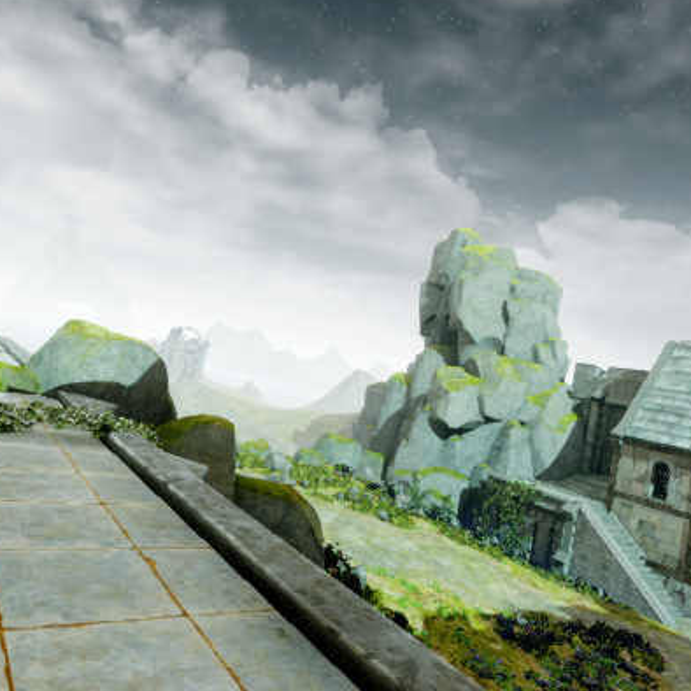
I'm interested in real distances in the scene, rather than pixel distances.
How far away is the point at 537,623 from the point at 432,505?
13105 millimetres

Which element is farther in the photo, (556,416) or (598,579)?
(556,416)

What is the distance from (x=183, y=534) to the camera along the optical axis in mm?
6041

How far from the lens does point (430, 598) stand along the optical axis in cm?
2090

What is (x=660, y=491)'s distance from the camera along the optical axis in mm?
34819

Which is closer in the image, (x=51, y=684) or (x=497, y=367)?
(x=51, y=684)

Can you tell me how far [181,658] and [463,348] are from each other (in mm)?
38584

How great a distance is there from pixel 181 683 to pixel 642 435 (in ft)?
105

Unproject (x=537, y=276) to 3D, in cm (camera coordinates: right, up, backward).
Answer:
(1402, 523, -4281)

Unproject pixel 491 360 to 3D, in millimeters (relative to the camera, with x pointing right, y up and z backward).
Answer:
(9481, -897, -38208)

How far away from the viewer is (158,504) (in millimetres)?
6854

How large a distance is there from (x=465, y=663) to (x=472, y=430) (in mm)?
20865

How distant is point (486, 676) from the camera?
17475 millimetres

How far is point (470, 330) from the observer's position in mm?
40779

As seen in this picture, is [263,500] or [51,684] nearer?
[51,684]

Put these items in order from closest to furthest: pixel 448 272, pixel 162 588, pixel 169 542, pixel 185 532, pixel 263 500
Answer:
pixel 162 588, pixel 169 542, pixel 185 532, pixel 263 500, pixel 448 272

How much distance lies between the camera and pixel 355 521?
1051 inches

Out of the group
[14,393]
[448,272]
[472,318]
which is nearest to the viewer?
[14,393]

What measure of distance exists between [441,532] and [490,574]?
3217 mm

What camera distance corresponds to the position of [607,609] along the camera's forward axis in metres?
26.8

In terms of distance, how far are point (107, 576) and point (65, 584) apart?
38 cm

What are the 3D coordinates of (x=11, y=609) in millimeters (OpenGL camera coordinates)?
(-2311, -1814, -3786)

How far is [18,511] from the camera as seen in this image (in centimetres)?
553
